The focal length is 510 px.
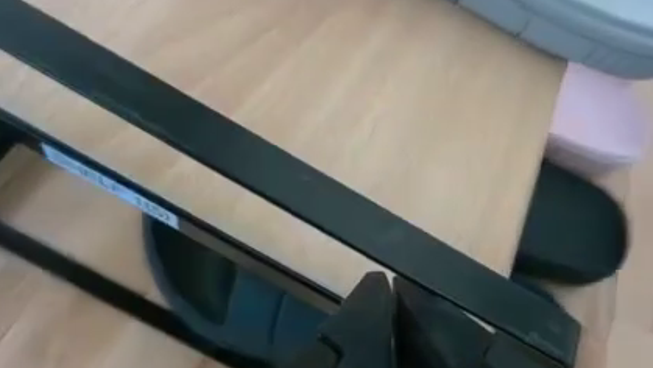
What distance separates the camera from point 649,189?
16.47 inches

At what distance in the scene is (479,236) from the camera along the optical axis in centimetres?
18.0

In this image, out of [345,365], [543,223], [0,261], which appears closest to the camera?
[345,365]

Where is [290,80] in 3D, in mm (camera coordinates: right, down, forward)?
(-13, -39, 194)

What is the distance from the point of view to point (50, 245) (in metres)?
0.291

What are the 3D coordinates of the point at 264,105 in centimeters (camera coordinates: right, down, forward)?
(-2.2, -2.8, 18.6)

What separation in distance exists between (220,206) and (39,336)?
0.691ft

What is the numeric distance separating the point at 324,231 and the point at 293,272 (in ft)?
0.039

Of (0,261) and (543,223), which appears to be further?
(543,223)

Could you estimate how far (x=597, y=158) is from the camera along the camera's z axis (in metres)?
0.384

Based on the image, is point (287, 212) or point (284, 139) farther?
point (284, 139)

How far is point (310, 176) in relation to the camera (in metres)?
0.124

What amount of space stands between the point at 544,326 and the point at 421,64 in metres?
0.128

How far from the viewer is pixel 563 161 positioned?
38.3 cm

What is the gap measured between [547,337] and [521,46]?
0.529 feet

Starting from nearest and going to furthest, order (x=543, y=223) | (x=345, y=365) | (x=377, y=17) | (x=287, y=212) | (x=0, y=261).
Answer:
(x=345, y=365), (x=287, y=212), (x=377, y=17), (x=0, y=261), (x=543, y=223)

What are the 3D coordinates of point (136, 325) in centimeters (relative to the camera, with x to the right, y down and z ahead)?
(-10.6, 7.9, 28.1)

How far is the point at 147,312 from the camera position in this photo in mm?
282

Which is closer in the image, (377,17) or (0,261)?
(377,17)

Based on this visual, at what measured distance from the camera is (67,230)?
0.981 feet

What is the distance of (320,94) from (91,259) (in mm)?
184

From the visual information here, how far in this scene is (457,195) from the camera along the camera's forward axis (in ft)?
0.610

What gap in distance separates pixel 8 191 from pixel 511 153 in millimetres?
277
